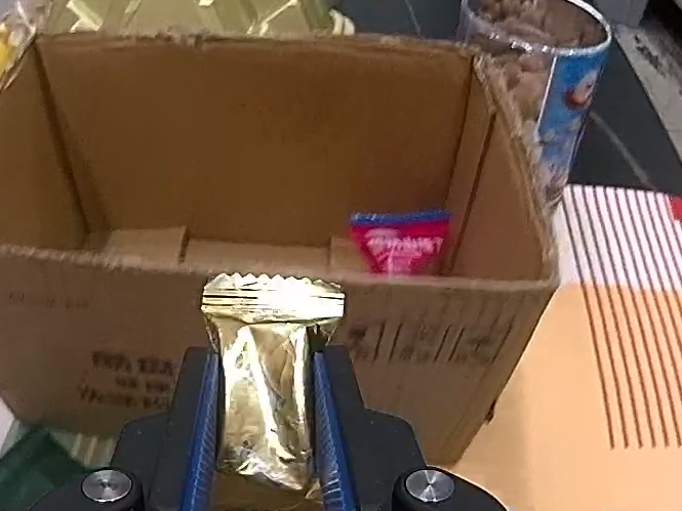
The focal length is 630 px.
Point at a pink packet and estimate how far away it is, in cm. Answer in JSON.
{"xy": [400, 244], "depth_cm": 33.4}
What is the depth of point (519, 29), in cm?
38.2
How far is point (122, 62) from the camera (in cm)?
31.4
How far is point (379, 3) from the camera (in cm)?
67.5
